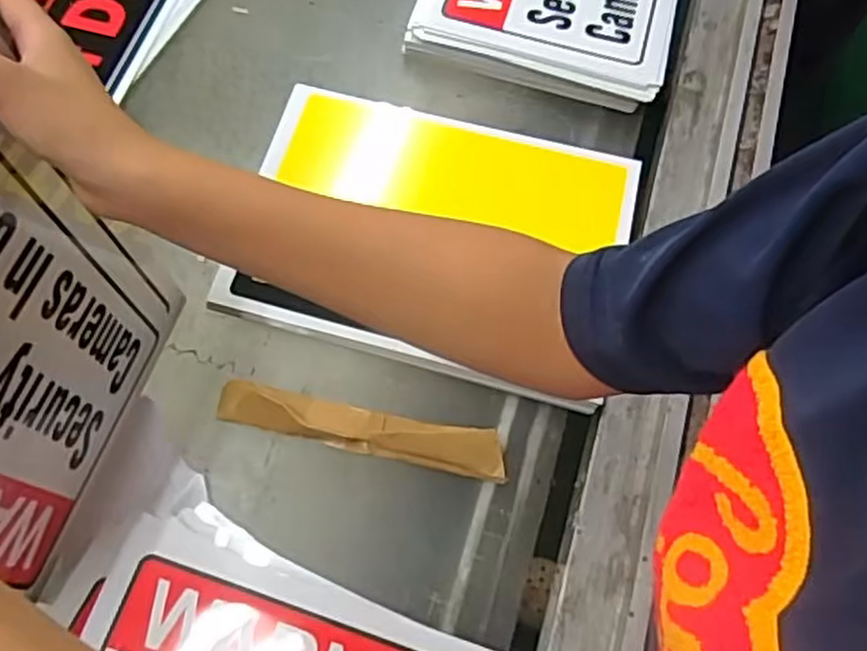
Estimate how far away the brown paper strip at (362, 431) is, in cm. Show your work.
Edge pixels: (219, 402), (505, 459)
Actual size ≈ 24.6 cm
Size in pixels = sqrt((505 - 219)^2 + (459 - 402)^2) = 292 px
Focal length ≈ 740 px
Depth = focal length * actual size / size in pixels = 740 * 24.6 / 292 = 62.3 cm
